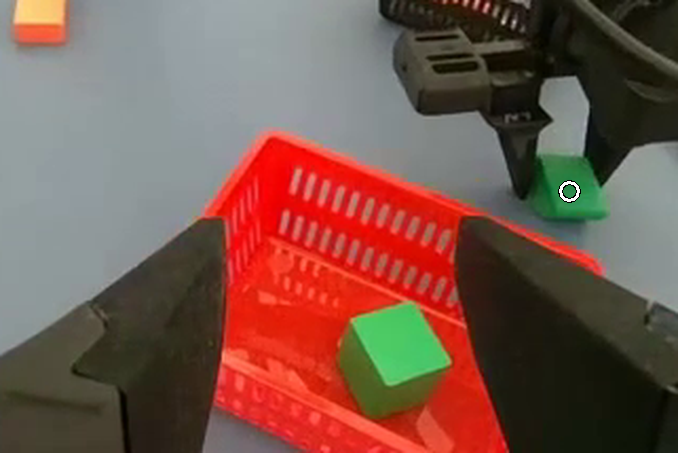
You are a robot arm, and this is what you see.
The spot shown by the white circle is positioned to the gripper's right.
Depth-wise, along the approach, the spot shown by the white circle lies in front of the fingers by 23.2cm.
